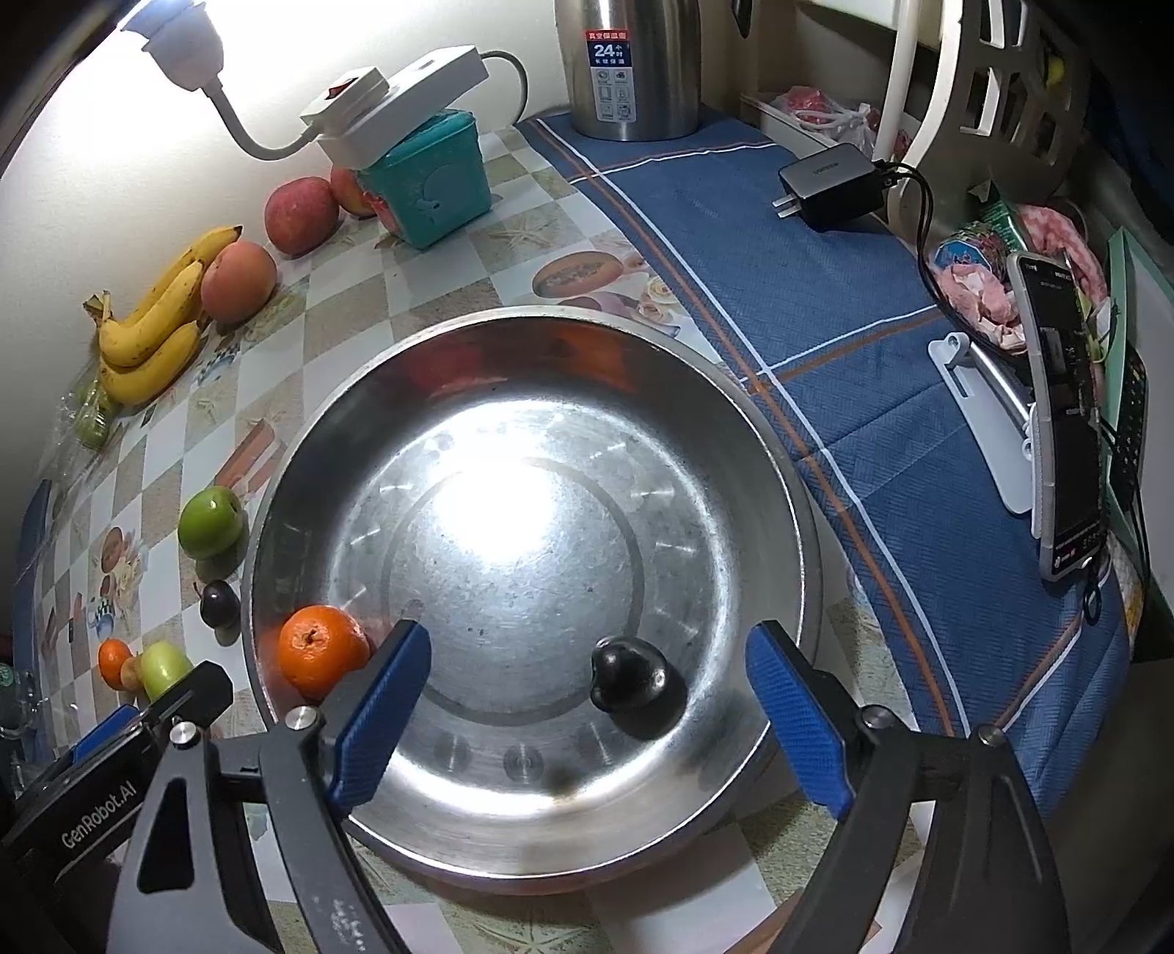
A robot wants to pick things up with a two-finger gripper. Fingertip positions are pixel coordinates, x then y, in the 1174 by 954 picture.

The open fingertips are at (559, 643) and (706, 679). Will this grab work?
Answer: Yes

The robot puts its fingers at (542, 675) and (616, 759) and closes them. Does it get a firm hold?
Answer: No

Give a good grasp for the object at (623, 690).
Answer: [[569, 641], [688, 705]]

